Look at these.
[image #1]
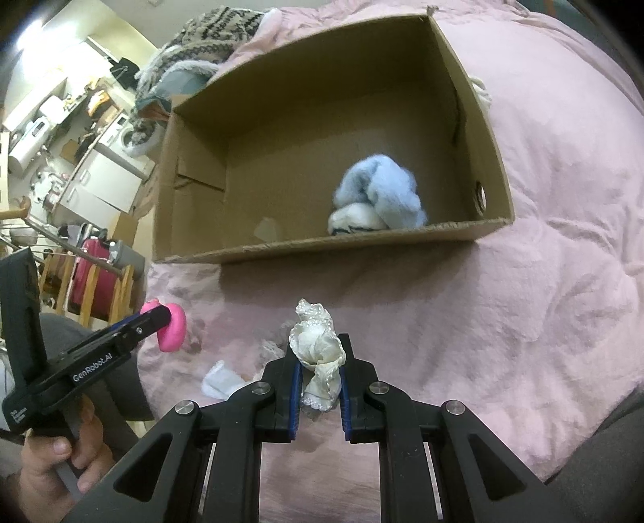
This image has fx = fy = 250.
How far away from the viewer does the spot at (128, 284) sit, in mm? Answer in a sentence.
I'd say 1166 mm.
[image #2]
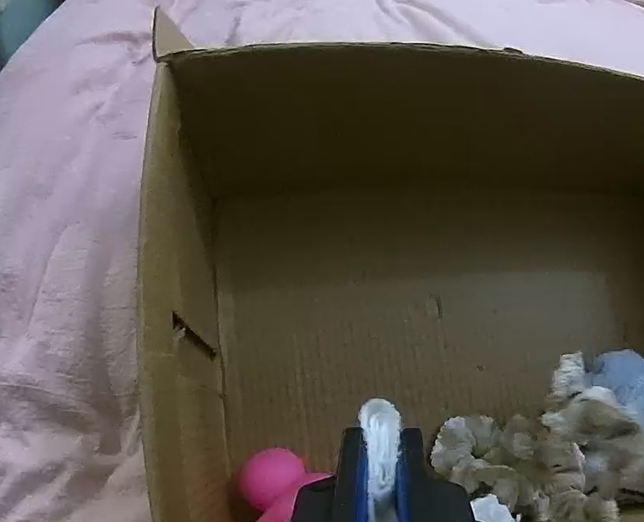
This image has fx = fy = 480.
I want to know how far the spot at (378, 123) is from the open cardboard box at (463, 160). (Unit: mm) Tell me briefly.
Roughly 55 mm in a straight line.
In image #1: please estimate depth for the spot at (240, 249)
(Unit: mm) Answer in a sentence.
That's 157 mm.
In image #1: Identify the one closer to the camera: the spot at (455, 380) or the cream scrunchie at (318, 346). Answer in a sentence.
That's the cream scrunchie at (318, 346).
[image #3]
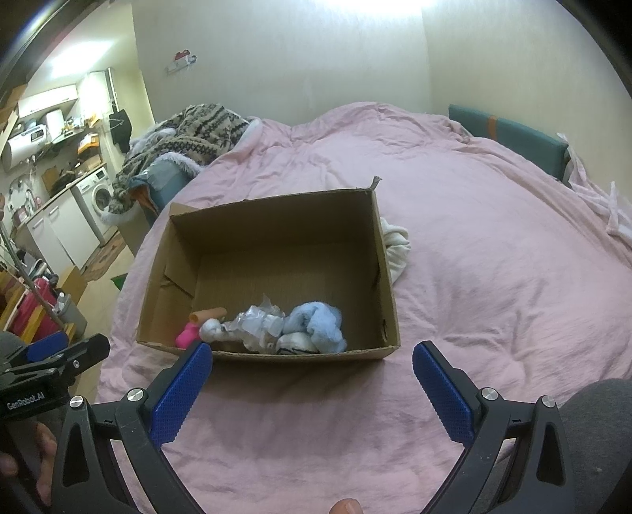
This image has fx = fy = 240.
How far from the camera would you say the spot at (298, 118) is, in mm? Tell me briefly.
Close to 1422 mm.
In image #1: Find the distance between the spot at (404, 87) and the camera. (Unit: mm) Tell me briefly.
191 mm, roughly.
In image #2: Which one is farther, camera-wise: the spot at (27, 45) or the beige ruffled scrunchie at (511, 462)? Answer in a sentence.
The spot at (27, 45) is further.
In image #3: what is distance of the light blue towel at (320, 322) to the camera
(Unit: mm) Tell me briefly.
Looks like 233 mm.
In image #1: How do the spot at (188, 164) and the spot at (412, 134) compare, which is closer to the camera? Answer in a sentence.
The spot at (412, 134) is nearer the lens.
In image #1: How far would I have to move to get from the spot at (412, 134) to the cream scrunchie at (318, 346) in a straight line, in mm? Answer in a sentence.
I'd say 216 mm.
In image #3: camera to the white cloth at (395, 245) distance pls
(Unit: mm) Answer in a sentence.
It's roughly 360 mm from the lens.
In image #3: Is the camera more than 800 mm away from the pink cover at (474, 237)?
No
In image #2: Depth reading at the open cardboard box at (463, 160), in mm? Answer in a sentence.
It's 222 mm away.
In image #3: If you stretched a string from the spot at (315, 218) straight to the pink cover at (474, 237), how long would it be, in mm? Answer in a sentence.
The distance is about 318 mm.
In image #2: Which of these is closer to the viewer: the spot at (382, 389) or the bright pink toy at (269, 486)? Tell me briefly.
Should be the bright pink toy at (269, 486).
